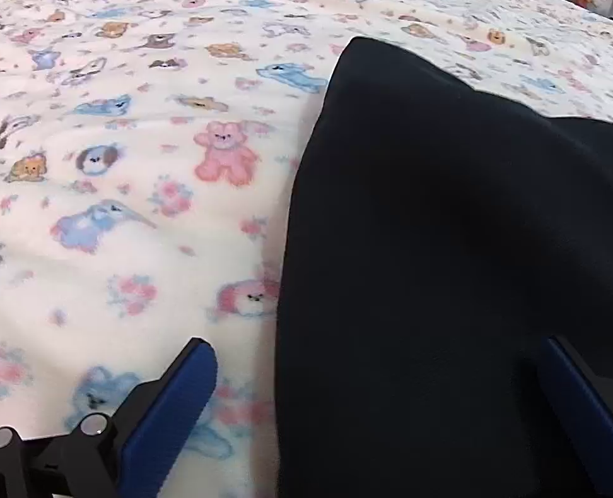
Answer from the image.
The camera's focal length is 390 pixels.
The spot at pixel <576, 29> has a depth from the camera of 61.6 centimeters.
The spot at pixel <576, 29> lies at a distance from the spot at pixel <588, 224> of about 85.3 centimeters.
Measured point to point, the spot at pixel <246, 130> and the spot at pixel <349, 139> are 5.9 centimeters apart.
